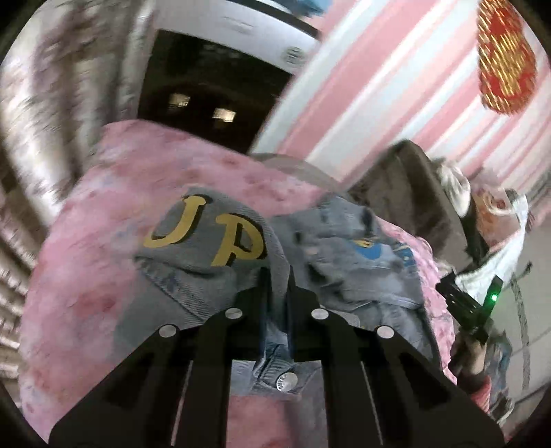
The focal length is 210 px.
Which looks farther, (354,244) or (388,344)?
(354,244)

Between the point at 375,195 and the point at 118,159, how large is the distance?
39.88 inches

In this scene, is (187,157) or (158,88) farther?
(158,88)

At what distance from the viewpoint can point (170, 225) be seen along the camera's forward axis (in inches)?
5.52

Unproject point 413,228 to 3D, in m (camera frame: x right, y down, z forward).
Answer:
(0.538, 0.029, 0.705)

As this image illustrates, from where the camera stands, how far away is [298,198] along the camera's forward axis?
1.371 ft

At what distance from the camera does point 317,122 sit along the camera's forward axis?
816 millimetres

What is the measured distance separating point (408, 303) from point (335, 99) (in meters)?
0.754

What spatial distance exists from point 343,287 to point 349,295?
0.019 m

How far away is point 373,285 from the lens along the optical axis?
1.073 ft

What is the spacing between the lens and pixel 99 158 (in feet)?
0.778

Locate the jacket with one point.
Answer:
(203, 255)

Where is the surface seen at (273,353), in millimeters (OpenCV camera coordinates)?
(-1, 75, 105)

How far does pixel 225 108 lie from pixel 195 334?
0.557 metres

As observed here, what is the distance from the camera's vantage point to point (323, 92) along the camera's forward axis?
70.7 centimetres

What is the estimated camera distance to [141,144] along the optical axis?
292mm

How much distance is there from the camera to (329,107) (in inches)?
29.70

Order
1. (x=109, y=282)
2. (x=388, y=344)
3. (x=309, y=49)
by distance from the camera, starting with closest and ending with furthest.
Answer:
(x=388, y=344) < (x=109, y=282) < (x=309, y=49)
